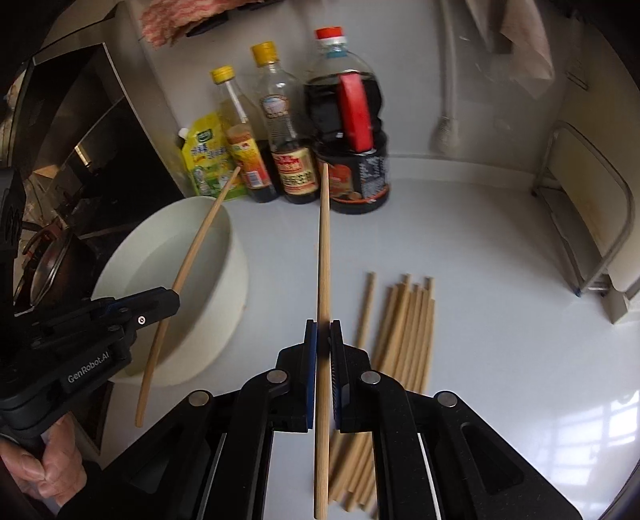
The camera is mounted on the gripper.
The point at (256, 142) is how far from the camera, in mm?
Looks like 324 mm.
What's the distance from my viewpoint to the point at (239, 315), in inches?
The point at (239, 315) sits about 10.8 in away.
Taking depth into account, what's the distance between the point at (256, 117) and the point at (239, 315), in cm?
It's about 27.9 cm.
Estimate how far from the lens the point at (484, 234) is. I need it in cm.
About 28.6 cm.
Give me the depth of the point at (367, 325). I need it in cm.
Somewhere near 25.0 cm.
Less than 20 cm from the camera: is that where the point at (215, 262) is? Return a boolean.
False
